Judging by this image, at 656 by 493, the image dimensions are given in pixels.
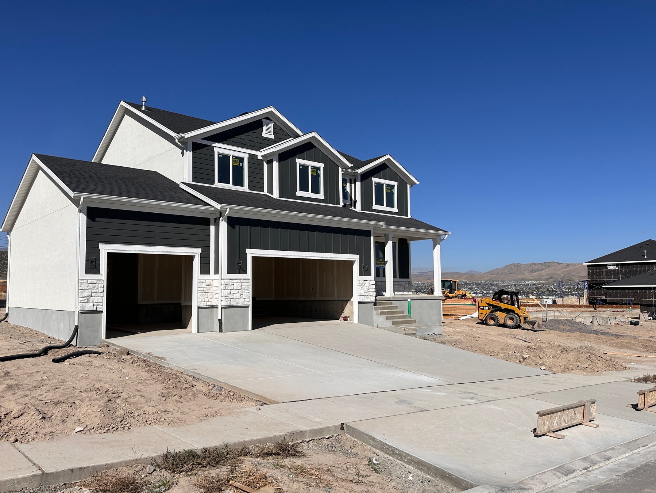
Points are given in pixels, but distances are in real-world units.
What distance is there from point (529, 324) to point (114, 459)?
2695 cm

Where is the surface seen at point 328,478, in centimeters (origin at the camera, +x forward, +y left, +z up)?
(607, -1, -268)

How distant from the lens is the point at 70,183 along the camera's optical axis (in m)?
14.6

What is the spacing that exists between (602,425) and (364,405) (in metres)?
4.10

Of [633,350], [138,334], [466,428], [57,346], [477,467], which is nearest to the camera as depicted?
[477,467]

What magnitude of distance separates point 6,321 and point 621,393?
21.0 metres

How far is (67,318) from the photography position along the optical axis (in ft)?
47.5

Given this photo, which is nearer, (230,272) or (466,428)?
(466,428)

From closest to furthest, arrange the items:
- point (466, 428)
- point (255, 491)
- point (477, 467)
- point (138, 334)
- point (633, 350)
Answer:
point (255, 491), point (477, 467), point (466, 428), point (138, 334), point (633, 350)

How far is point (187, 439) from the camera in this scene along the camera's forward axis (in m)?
6.82

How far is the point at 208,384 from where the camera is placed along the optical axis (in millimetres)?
10387

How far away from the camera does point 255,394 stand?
9716mm

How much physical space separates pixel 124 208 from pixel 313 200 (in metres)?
8.61

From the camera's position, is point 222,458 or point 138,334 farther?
point 138,334

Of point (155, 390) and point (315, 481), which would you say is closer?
point (315, 481)

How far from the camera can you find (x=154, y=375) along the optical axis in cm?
1070

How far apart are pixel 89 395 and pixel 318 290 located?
14528 mm

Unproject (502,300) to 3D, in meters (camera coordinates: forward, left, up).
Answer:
(30.14, -10.02, -3.12)

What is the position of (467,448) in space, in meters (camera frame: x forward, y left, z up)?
(7.30, -1.95, -2.80)

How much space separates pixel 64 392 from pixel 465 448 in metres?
6.36

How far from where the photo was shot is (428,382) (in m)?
12.3

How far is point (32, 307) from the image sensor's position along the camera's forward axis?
1749 cm

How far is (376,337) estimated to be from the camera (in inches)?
707
